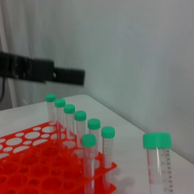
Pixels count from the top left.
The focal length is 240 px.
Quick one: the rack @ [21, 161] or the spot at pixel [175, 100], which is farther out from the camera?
The spot at pixel [175, 100], I'd say.
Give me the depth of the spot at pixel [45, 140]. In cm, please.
Maybe 47 cm.
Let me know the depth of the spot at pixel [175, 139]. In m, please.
The camera is 0.51 m from the spot at pixel [175, 139].
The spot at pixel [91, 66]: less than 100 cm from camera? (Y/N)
Y
